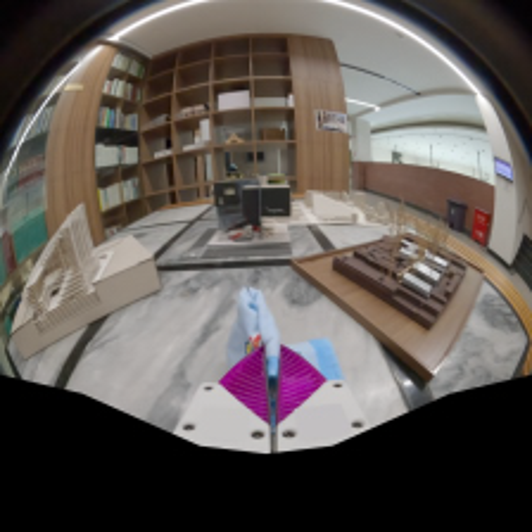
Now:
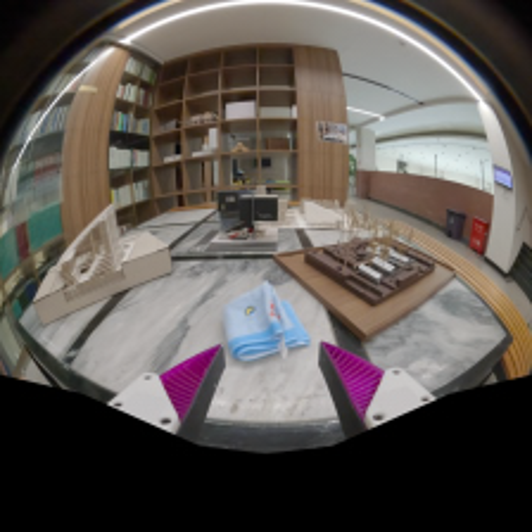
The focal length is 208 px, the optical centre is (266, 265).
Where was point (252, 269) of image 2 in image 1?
[267, 282]
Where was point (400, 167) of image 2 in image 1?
[395, 157]
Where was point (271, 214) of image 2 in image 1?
[283, 208]
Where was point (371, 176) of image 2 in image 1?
[367, 167]
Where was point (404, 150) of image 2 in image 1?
[399, 141]
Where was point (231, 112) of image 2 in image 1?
[224, 103]
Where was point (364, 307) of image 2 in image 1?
[420, 333]
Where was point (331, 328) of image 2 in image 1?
[388, 369]
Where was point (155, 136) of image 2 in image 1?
[144, 131]
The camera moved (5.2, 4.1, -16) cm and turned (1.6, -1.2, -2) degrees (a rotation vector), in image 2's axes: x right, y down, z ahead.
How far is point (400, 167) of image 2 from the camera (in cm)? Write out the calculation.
In image 1: (395, 157)
Lens distortion: too large to triangulate
Depth ≈ 503.8 cm
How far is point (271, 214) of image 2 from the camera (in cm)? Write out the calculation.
In image 1: (283, 208)
Lens distortion: small
With the camera's turn undone = (283, 208) rotated by (-1.6, 1.2, 2) degrees = (289, 215)
Disparity in x = 289 - 271 = 18 px
Pixels from centre = 289 - 266 = 23 px
Depth = (focal length × move right - pixels from centre × move ahead) / disparity = (208 × 5.2 - 23 × (-16)) / 18 = (1081.6 - (-368)) / 18 = 1449.6 / 18 = 80.5 cm
